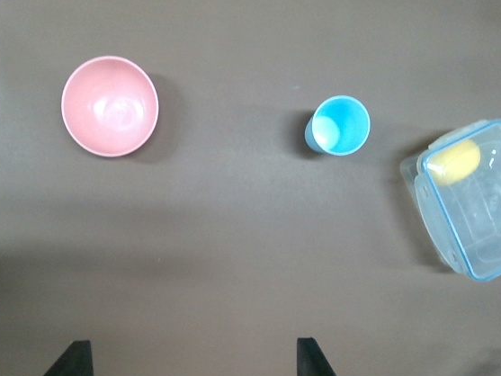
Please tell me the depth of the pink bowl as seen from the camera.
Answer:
516 millimetres
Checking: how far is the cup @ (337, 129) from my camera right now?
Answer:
524 millimetres
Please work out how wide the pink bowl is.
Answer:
132 millimetres
